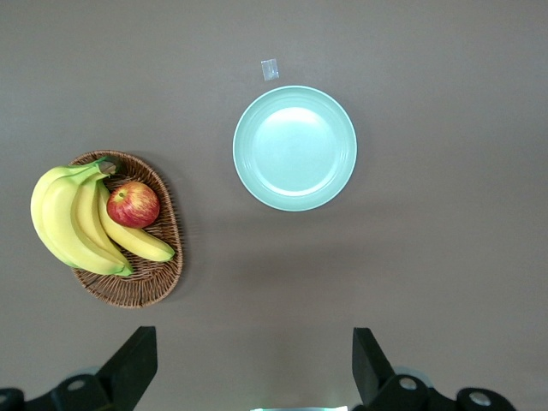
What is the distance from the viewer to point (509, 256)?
0.574 meters

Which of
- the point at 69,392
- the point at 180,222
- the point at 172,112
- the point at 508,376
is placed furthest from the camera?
the point at 508,376

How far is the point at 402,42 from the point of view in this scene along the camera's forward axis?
50.8 cm

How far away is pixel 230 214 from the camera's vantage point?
57.7 centimetres

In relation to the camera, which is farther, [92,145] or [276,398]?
[276,398]

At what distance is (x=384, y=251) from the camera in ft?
1.906

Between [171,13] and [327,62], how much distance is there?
0.835 ft

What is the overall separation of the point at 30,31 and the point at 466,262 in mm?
819

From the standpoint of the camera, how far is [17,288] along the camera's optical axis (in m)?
0.623

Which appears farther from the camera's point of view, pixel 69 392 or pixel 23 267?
pixel 23 267

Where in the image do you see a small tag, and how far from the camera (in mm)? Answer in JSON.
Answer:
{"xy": [270, 69], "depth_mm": 524}

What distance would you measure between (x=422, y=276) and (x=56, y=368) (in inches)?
28.73

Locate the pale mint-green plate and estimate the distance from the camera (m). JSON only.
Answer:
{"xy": [295, 147], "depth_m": 0.543}

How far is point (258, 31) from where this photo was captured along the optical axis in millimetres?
513

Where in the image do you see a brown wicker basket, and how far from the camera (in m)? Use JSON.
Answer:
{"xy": [129, 287], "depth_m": 0.599}

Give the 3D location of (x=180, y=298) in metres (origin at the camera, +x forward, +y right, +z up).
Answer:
(0.614, -0.179, -0.165)

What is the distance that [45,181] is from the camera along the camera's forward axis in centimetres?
47.7

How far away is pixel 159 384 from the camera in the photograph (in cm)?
65.7

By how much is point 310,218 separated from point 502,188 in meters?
0.324

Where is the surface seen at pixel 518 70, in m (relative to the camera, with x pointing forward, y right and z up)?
(0.511, 0.375, 0.215)
